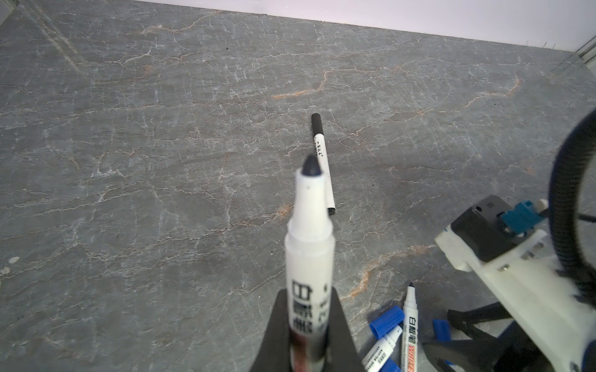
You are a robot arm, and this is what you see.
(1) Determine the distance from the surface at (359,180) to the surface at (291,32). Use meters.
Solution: 0.292
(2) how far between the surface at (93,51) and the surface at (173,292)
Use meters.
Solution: 0.351
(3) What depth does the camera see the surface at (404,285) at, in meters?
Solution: 0.230
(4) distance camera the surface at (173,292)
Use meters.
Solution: 0.200
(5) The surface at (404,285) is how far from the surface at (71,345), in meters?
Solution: 0.312
